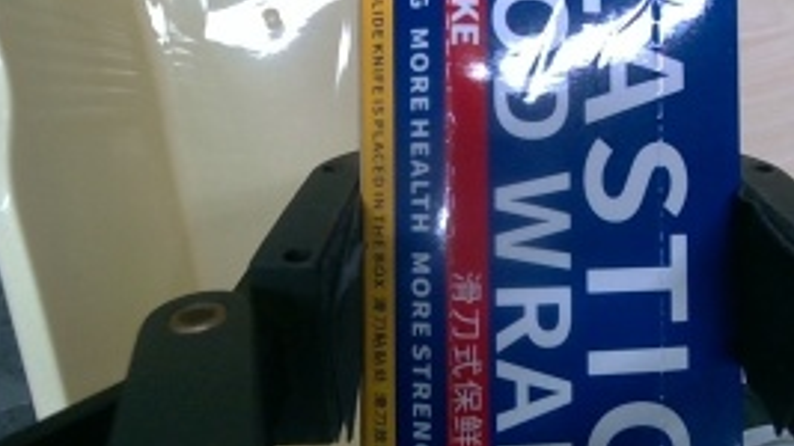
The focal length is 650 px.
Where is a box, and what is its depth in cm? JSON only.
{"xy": [551, 399], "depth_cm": 8.6}
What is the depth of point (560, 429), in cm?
8.6
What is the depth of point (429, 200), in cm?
8.7
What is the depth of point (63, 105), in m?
0.252
